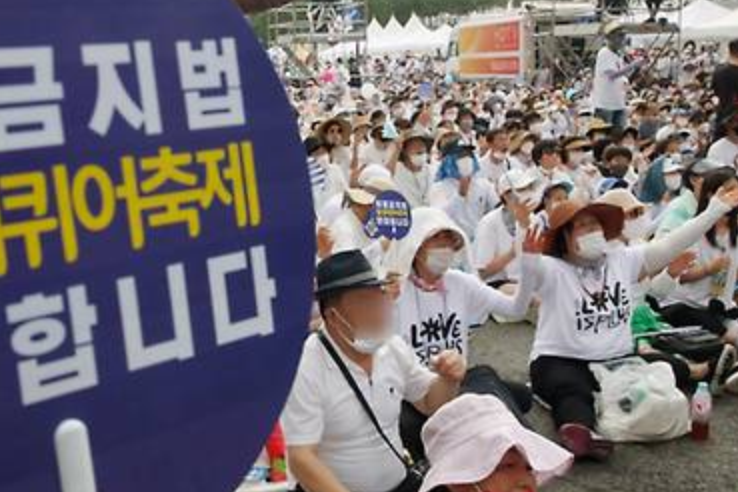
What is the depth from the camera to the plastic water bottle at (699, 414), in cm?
532.4
